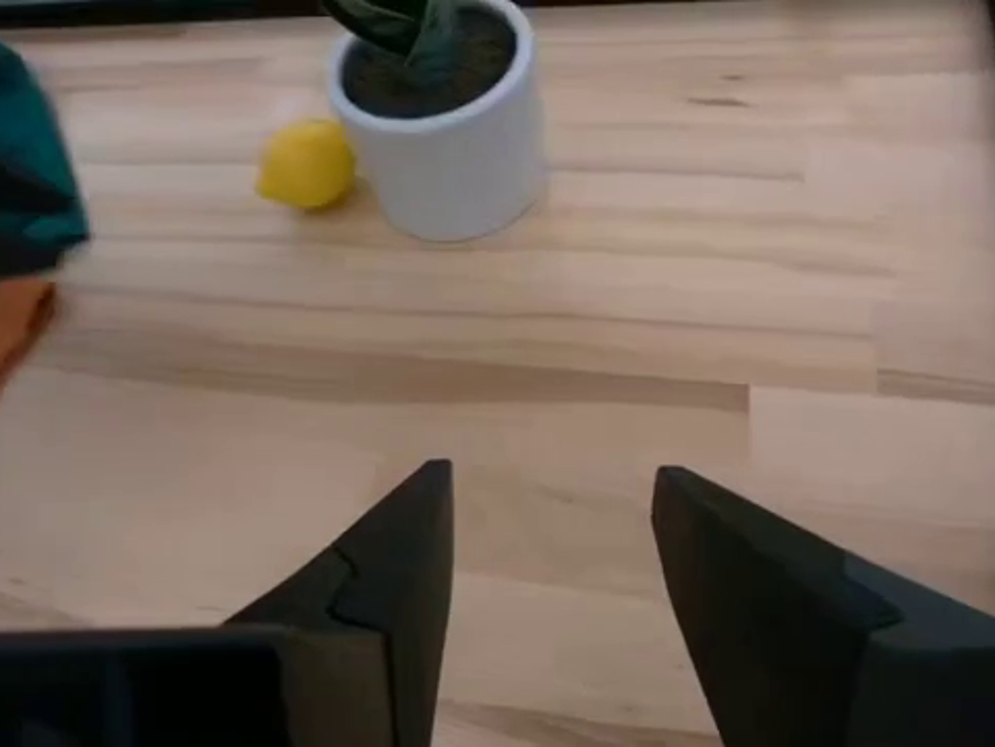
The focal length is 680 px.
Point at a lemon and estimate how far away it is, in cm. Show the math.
Pixel: (305, 177)
Edges: (300, 205), (316, 120)
Size in the image = √((316 − 300)² + (205 − 120)²) = 86 px
Actual size ≈ 4.4 cm
Depth = focal length × actual size ÷ size in the image = 680 × 4.4 ÷ 86 = 34.8 cm
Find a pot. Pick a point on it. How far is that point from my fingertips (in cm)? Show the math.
Where the fingertips would meet: pixel (546, 496), depth ≈ 10.9 cm
Pot: pixel (452, 164), depth ≈ 29.5 cm
Forward = object depth − fingertip depth = 29.5 − 10.9 = 18.6 cm
Right of the fingertips ≈ -2.3 cm
Down from the fingertips ≈ -11.3 cm
Distance = √(forward² + right² + down²) = √(18.6² + (-2.3)² + (-11.3)²) = 21.9 cm
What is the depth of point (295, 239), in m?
0.361
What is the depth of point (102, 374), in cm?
34.2
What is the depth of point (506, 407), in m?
0.296
